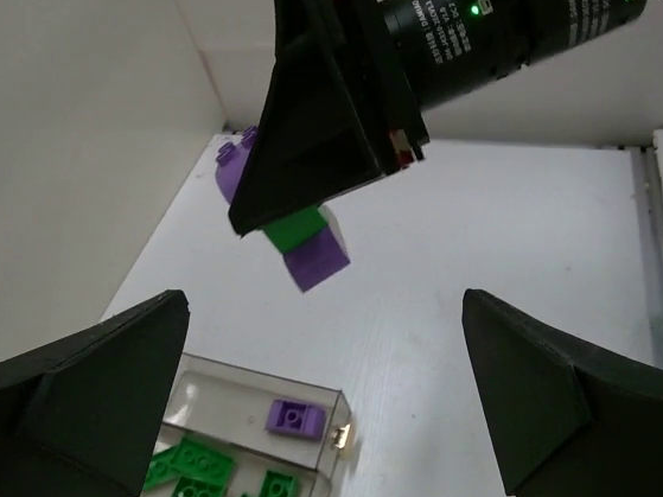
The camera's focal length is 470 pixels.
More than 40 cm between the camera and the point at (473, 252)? Yes.
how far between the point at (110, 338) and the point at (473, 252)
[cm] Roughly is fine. Just about 56 cm.
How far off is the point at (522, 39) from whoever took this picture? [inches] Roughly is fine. Its depth is about 8 in.
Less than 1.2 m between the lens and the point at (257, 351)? Yes.
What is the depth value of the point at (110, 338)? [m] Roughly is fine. Looks like 0.10 m.
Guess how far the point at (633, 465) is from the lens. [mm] Close to 64 mm.
